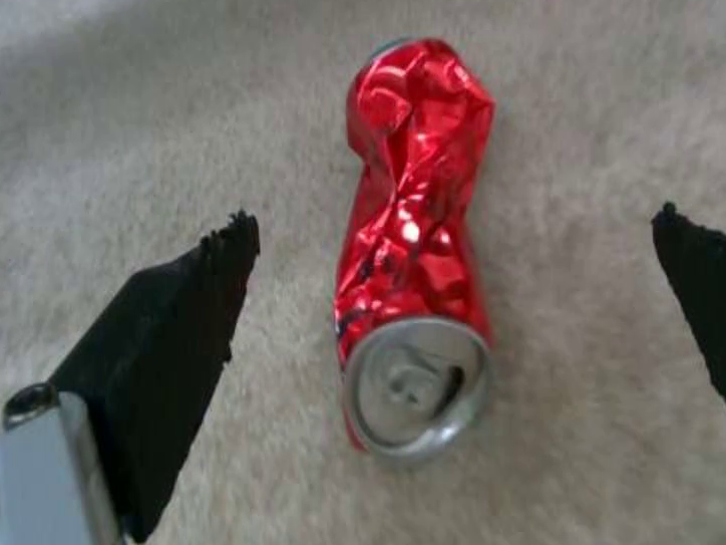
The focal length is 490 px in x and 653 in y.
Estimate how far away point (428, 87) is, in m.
0.21
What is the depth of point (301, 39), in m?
0.31
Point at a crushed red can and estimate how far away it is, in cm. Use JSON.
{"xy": [413, 331], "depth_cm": 17.6}
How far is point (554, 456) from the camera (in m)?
0.18
